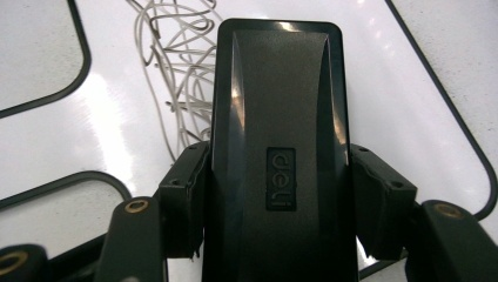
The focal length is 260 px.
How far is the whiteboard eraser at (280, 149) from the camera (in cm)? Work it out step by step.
True size ≈ 4.1 cm
Opposite edges: (212, 149), (347, 149)
Apparent size = 347 - 212 = 135 px
Distance from the camera = focal length × true size / apparent size = 260 × 4.1 / 135 = 7.9 cm
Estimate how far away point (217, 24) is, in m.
0.130
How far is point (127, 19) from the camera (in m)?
0.128
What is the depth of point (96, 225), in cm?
10.7
